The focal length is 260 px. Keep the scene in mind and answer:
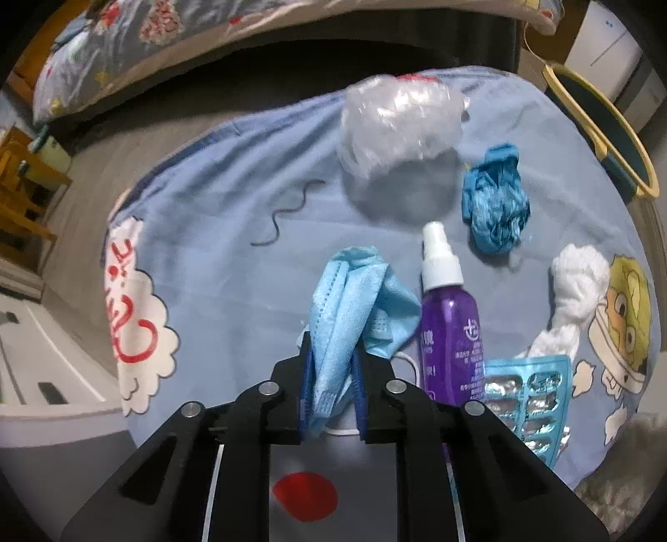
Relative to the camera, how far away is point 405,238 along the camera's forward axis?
0.487 ft

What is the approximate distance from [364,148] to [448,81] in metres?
0.154

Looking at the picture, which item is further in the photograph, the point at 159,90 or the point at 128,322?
the point at 159,90

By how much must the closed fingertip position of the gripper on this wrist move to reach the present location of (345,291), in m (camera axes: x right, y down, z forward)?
(0.005, -0.028, -0.021)

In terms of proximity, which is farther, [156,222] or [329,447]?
[156,222]

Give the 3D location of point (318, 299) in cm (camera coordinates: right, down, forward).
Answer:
(-0.7, 1.1, 11.0)

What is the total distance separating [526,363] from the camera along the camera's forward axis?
106 millimetres

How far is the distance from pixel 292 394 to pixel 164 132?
78.6 cm

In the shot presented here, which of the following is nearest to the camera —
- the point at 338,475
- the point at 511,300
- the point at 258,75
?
the point at 338,475

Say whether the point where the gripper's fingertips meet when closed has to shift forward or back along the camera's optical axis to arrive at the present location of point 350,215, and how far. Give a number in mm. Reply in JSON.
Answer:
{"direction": "forward", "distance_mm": 24}

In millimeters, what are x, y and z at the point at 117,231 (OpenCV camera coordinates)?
(-186, -38, 160)

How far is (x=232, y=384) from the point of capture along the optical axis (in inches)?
5.02

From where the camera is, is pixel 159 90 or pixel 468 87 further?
pixel 159 90

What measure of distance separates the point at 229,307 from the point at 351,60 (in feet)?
2.410

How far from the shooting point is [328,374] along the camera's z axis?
9.6 cm

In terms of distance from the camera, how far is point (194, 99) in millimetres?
549

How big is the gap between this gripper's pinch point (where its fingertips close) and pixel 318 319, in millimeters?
29

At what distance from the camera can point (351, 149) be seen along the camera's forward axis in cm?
12.9

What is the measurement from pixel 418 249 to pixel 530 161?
0.143m

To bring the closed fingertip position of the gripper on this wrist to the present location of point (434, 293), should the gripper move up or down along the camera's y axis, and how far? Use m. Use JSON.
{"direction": "up", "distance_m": 0.026}

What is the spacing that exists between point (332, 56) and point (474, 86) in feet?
1.925

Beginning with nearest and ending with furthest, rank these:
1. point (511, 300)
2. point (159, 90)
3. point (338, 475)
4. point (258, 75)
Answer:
1. point (338, 475)
2. point (511, 300)
3. point (258, 75)
4. point (159, 90)

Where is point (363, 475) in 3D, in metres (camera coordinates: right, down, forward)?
(0.017, 0.111, 0.111)

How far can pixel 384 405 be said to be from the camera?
7.2 cm

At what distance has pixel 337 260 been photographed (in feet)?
0.385

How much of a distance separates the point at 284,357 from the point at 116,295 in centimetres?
14.7

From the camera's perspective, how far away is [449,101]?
121 millimetres
